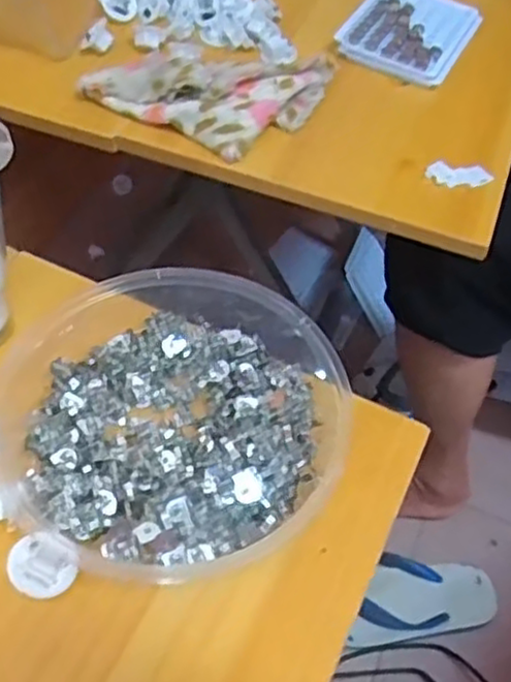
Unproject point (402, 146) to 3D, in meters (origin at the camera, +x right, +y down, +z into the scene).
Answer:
(0.118, -0.156, 0.583)

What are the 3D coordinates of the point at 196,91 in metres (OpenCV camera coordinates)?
(-0.045, -0.193, 0.569)

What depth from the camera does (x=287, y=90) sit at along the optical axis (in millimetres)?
587

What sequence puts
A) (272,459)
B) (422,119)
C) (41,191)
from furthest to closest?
(41,191) > (422,119) > (272,459)

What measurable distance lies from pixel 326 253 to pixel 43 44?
0.63 metres

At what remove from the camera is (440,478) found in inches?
33.32

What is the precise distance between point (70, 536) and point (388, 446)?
0.594 feet

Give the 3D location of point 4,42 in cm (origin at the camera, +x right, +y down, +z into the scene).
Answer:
(-21.9, -26.0, 64.8)

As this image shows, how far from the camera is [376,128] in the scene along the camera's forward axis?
0.59 m

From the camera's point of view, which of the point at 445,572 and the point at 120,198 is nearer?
the point at 445,572

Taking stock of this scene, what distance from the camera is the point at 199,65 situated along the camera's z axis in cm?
58.1

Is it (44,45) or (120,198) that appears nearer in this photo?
(44,45)

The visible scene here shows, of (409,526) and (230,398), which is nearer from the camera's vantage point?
(230,398)

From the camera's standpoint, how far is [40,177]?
46.82 inches

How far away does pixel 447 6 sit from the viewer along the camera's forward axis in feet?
2.23

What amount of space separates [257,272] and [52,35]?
0.35 meters

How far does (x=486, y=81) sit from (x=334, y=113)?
0.15m

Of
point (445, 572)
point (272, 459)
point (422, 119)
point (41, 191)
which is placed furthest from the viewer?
point (41, 191)

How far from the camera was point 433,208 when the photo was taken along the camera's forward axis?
0.54 meters

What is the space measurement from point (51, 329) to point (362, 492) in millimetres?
199

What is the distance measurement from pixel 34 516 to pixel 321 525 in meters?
0.15

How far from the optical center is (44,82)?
0.61 m

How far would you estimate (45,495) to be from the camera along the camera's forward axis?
385 mm
